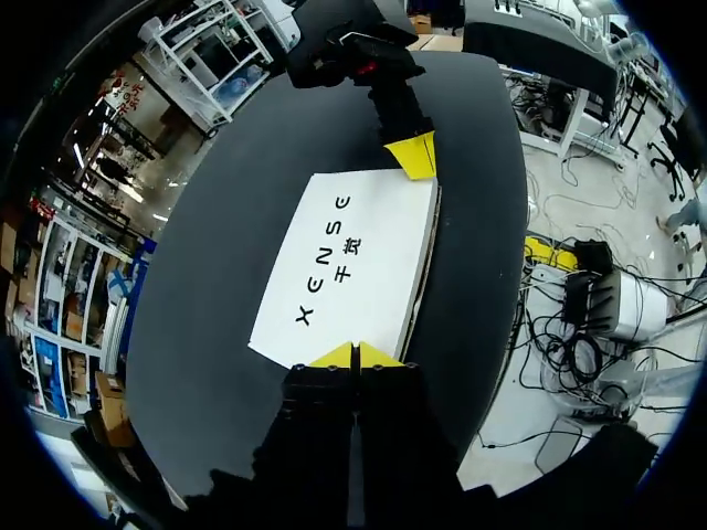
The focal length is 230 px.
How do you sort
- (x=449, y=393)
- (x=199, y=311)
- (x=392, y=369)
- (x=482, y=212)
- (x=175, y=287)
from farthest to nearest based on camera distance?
(x=175, y=287) → (x=199, y=311) → (x=482, y=212) → (x=449, y=393) → (x=392, y=369)

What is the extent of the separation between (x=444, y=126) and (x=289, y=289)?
0.287 meters

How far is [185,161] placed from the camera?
251.5cm

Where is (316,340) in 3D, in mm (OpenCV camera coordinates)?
(-28, 58, 159)

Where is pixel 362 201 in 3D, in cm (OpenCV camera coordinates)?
(0.6, -5.1, 20.0)

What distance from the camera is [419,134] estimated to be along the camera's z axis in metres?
0.140

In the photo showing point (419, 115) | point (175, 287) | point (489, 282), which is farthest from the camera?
point (175, 287)

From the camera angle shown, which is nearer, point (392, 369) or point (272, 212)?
point (392, 369)

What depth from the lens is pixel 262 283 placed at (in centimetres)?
26.8

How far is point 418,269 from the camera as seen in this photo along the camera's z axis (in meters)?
0.163

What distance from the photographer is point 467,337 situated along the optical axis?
18.0cm

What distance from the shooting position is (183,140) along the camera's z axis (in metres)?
3.029

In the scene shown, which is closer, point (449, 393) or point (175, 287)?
point (449, 393)

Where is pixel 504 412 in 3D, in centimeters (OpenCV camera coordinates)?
(54.0, 55.8, 58.2)

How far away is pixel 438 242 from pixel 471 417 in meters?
0.172

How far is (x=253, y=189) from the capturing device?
343 millimetres

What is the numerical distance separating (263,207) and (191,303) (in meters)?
0.197

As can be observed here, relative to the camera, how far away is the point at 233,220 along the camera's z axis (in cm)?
33.2

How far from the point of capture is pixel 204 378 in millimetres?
248

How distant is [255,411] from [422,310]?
0.220 meters

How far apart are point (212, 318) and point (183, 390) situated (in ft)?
0.489

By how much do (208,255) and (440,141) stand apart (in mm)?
385

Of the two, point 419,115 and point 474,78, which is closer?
point 419,115
